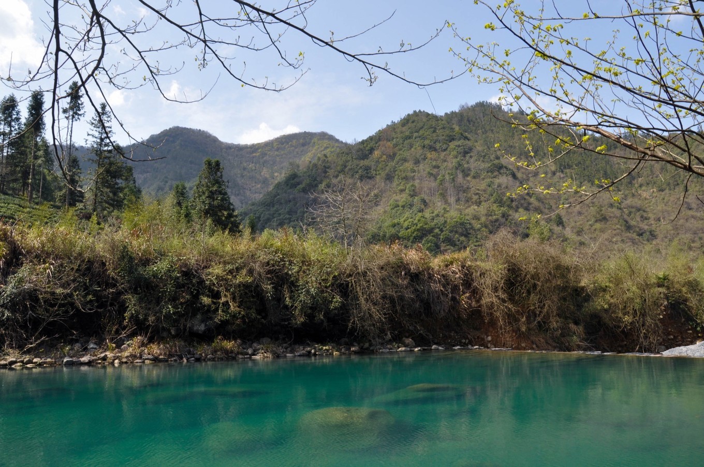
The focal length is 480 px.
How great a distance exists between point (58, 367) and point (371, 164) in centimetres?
4265

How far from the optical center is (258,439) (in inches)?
174

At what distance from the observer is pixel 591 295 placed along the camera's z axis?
1324 centimetres

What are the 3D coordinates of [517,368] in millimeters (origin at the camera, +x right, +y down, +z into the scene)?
(3060, 2509, 8914)

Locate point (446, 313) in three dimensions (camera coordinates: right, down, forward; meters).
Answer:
(2.51, 2.12, 12.74)

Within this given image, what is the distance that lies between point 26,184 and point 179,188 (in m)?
14.8

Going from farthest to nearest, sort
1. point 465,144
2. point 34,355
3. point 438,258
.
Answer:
point 465,144 → point 438,258 → point 34,355

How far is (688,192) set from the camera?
32.6 meters

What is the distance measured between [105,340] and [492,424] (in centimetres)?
807

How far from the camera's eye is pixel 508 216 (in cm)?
3516

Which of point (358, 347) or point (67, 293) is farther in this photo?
point (358, 347)

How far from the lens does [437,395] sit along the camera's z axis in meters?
6.36

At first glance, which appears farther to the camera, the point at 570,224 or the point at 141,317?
the point at 570,224

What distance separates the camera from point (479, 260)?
43.9 feet

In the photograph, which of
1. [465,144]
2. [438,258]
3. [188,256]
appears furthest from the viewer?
[465,144]

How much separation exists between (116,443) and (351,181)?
40.0 ft

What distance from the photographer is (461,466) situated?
375cm

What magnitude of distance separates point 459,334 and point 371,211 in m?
4.15

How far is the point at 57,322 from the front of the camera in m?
9.73

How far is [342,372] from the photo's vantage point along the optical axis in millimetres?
8477

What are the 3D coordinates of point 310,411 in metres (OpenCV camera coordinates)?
(-0.47, 2.05, 5.54)

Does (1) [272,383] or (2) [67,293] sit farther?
(2) [67,293]

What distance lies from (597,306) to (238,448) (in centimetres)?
1152
